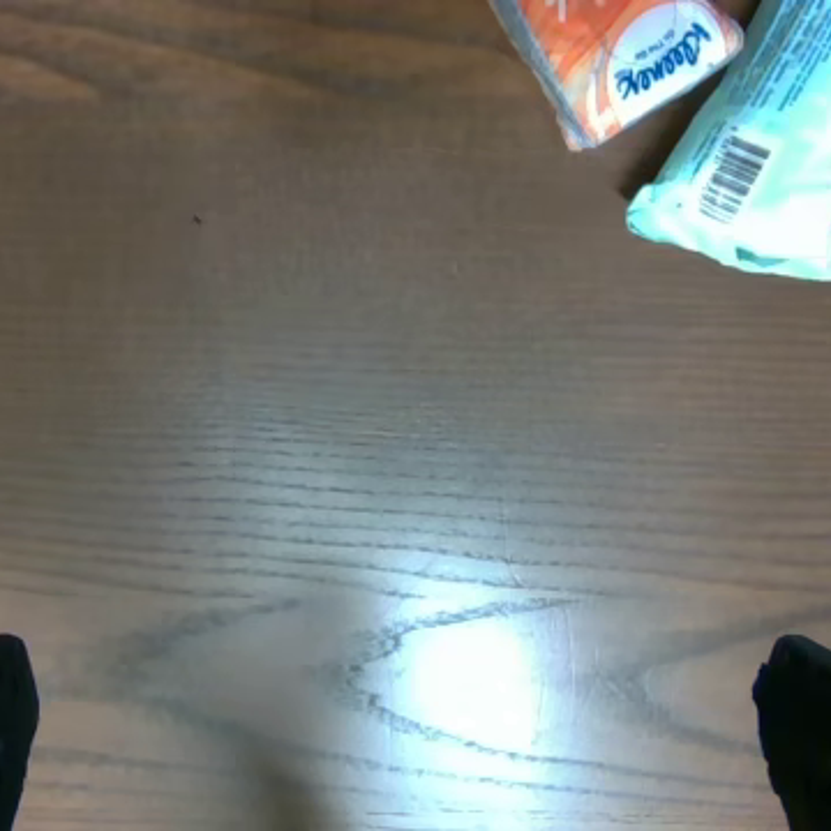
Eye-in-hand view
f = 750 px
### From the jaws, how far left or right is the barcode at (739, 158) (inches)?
4.0 inches to the right, more or less.

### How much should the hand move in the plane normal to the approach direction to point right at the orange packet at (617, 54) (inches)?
The gripper should go 2.5 inches to the right and 2.8 inches up.

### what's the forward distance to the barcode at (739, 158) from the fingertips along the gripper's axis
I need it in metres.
0.156 metres or so.

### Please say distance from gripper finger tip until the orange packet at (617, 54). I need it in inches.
7.4 inches, roughly.

